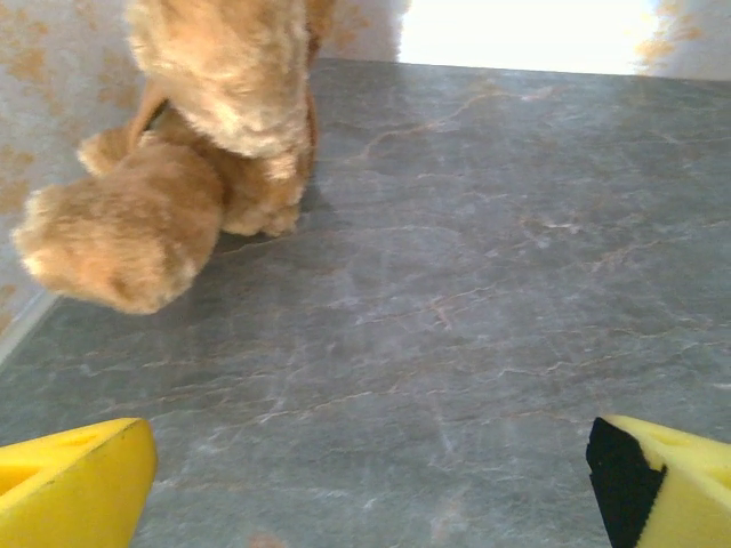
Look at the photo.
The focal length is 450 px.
Operator: How far off is point (x=155, y=110) from whoever took this picture, in m?
Robot: 0.257
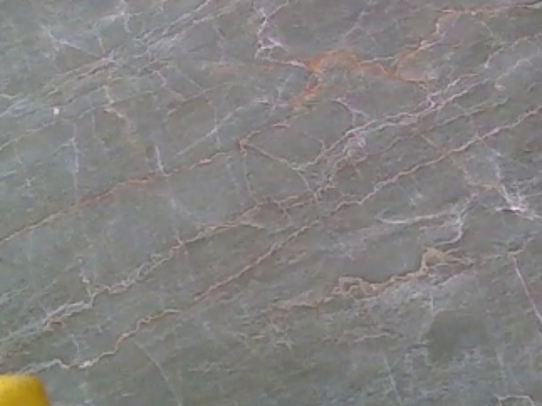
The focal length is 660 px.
Operator: How far off is point (x=67, y=341) from whoever took this picture, in m?
Robot: 0.178
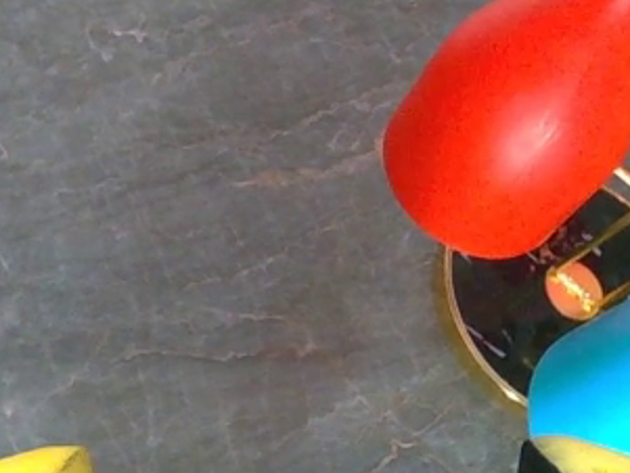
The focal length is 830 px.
Operator: How far off is point (x=82, y=170) from whoever took this picture, in m?
Robot: 0.453
